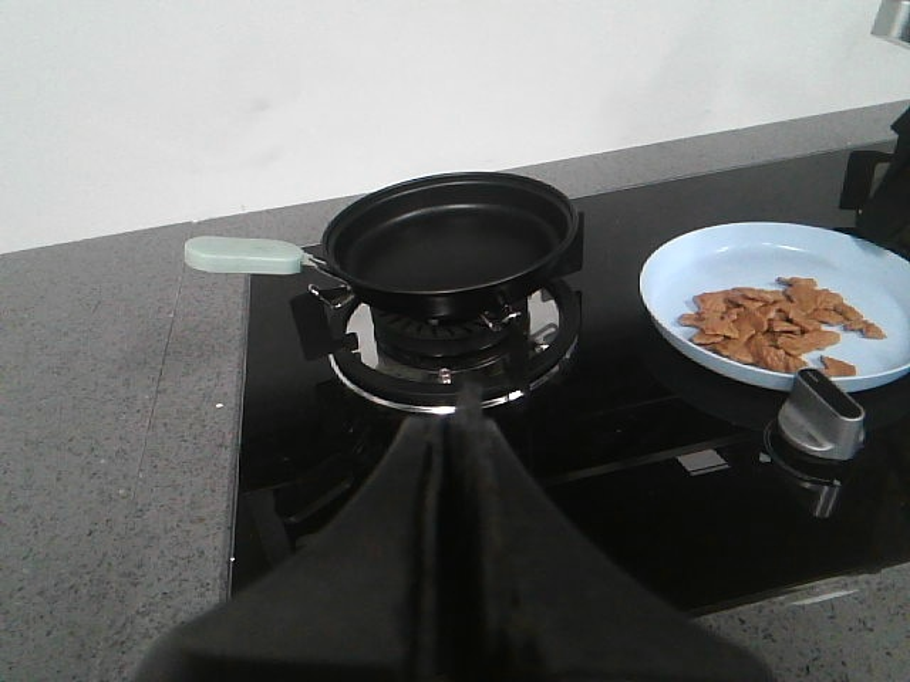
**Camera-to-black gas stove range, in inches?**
15.2 inches

